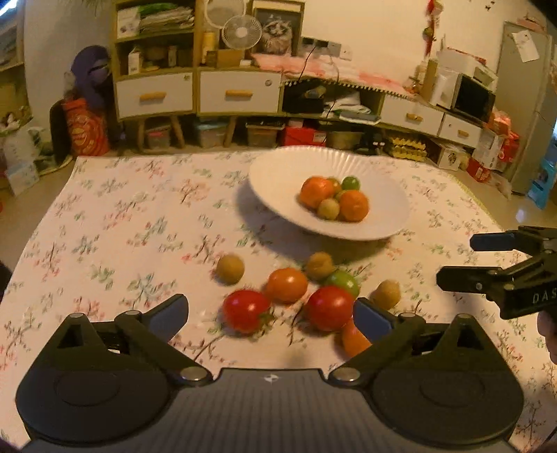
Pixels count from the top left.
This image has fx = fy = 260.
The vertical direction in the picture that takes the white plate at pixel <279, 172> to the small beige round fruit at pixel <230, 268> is down.
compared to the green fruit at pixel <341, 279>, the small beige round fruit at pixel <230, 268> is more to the left in this shot.
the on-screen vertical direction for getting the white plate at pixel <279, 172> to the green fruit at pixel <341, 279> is down
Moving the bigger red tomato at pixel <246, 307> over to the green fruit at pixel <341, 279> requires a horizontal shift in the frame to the right.
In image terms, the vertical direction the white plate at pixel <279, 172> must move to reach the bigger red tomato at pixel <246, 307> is down.
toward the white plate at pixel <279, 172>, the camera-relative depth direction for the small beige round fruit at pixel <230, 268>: farther
